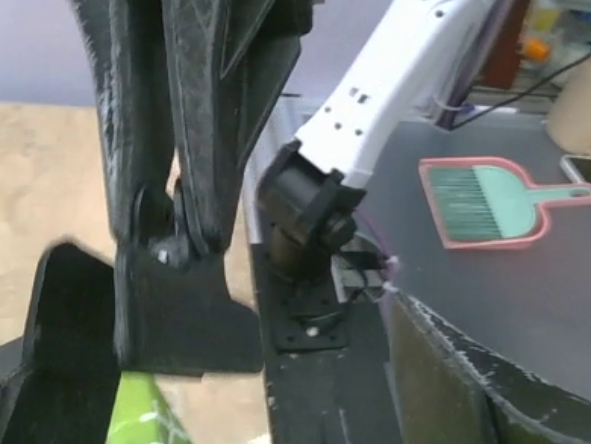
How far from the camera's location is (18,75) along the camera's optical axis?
0.72 metres

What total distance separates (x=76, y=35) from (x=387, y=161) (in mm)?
409

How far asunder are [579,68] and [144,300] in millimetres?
865

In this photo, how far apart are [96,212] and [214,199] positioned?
525mm

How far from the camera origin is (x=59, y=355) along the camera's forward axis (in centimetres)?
10.4

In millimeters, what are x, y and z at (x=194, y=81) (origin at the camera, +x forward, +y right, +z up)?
(124, -21, 30)

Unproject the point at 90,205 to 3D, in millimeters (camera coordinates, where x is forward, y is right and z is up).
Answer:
(621, -217, 18)

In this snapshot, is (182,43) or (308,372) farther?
(308,372)

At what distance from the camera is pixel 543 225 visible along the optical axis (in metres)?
0.69

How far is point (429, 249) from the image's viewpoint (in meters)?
0.67

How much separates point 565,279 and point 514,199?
0.361ft

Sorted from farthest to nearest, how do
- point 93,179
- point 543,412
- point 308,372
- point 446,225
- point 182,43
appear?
point 446,225
point 93,179
point 308,372
point 182,43
point 543,412

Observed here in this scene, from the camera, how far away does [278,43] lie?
0.17 metres

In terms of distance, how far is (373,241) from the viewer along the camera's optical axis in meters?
0.66

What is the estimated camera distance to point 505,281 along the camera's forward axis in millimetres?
655

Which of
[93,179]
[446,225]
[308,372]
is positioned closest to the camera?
[308,372]

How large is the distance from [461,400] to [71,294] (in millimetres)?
69

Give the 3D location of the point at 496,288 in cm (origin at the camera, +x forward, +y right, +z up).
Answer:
(64.5, 21.8, -7.2)

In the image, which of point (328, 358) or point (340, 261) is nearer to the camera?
point (328, 358)

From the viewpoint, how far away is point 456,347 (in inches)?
4.19

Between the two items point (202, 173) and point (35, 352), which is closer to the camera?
point (35, 352)

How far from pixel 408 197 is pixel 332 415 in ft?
0.99

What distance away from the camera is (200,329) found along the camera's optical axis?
125mm
